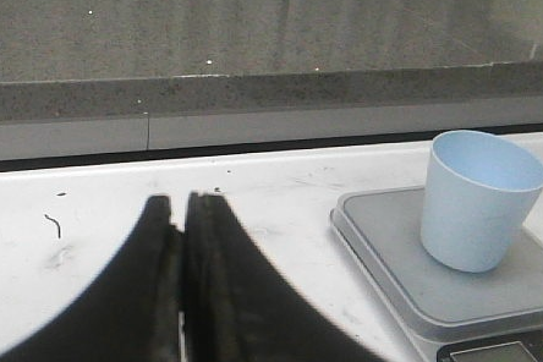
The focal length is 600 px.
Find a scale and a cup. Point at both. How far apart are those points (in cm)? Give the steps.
Scale: pixel (494, 333), depth ≈ 41.3 cm
Cup: pixel (455, 232), depth ≈ 42.7 cm
Gap in the image plane ≈ 6.8 cm
Depth gap = 42.7 - 41.3 = 1.4 cm
Straight-line distance = sqrt(gap in the image plane^2 + depth gap^2) = sqrt(6.8^2 + 1.4^2) = 6.9 cm
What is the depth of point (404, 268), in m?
0.44
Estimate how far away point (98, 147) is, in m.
0.61
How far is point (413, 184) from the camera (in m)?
0.61
